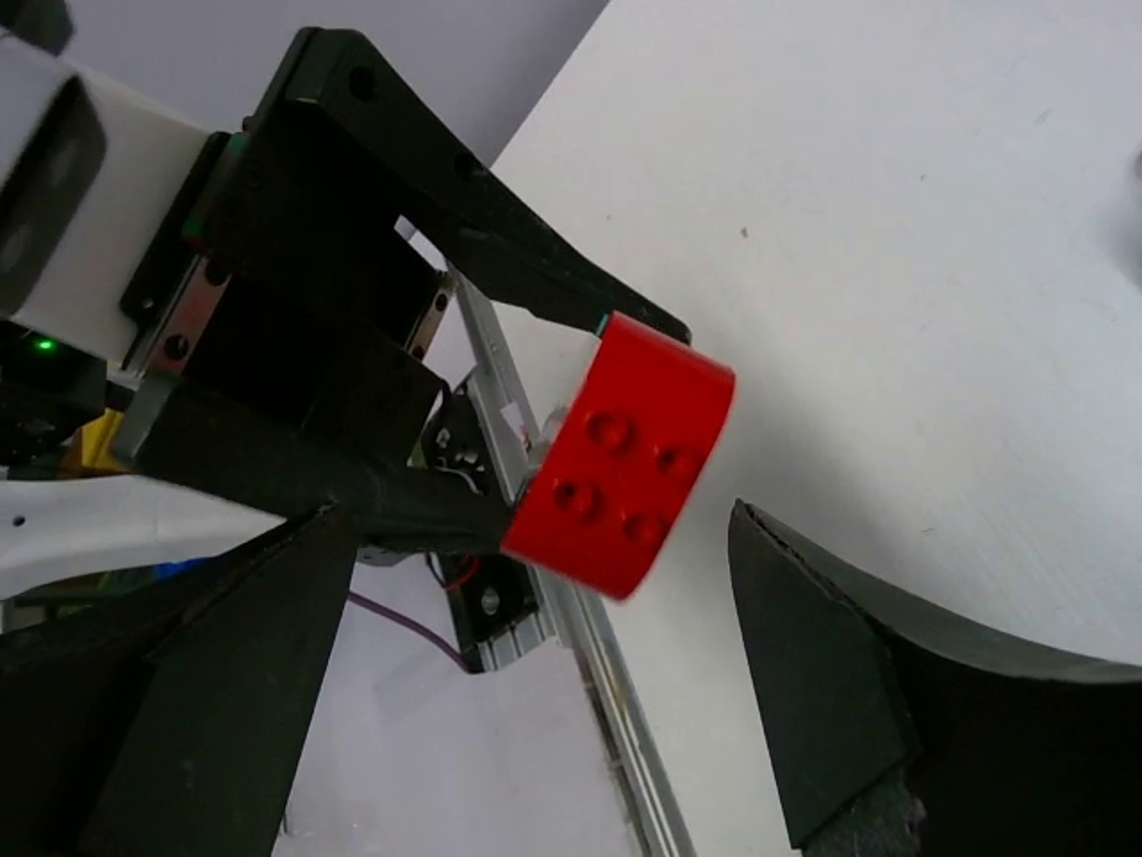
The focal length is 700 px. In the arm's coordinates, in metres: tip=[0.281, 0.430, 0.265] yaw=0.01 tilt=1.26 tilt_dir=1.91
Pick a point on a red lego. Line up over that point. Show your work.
Red lego: at (600, 507)
Spot straight below the gripper: (550, 517)
Error right in the image ≈ 0.007 m
Error up in the image ≈ 0.002 m
Image right, in the arm's axes = (cos(yaw), sin(yaw)) = (cos(0.01), sin(0.01)) = (1.000, 0.010)
Image up, in the arm's axes = (-sin(yaw), cos(yaw)) = (-0.010, 1.000)
Move = error right · image right + error up · image up = 0.007 · (1.000, 0.010) + 0.002 · (-0.010, 1.000) = (0.007, 0.002) m
Goal = tip + move = (0.281, 0.430) + (0.007, 0.002) = (0.288, 0.432) m
Length of the move = √(0.007² + 0.002²) = 0.007 m
Already lined up (within 0.02 m)? 0.007 < 0.02, so yes
